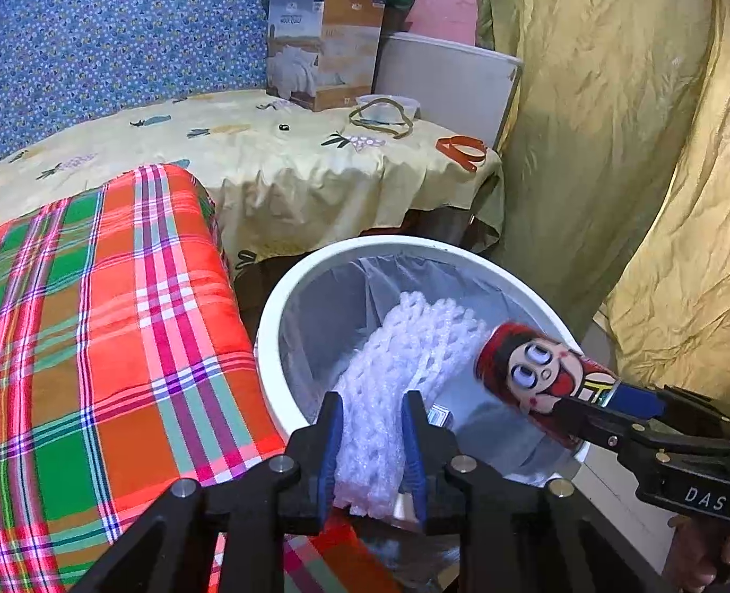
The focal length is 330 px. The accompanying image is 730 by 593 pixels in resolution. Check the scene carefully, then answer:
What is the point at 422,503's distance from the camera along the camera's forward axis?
0.07m

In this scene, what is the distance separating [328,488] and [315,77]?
1.27 meters

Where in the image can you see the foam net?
(407, 371)

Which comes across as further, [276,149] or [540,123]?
[540,123]

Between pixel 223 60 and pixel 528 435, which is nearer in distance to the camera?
pixel 528 435

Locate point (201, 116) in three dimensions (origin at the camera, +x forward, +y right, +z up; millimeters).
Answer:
(884, -550, 615)

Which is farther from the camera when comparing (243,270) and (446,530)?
(243,270)

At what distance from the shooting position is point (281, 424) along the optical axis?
5.67 inches

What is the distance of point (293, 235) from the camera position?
64.9 centimetres

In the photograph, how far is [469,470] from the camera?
2.78 inches

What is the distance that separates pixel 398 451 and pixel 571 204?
3.073 feet

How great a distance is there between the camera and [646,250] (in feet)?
2.23

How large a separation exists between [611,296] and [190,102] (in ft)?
5.56

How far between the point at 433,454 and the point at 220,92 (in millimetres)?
1571

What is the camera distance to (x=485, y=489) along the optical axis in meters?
0.06

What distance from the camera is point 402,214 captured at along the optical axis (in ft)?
2.59

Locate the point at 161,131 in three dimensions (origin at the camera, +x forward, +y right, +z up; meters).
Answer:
(0.750, -0.606, 0.505)

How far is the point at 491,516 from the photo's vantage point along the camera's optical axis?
0.05 metres
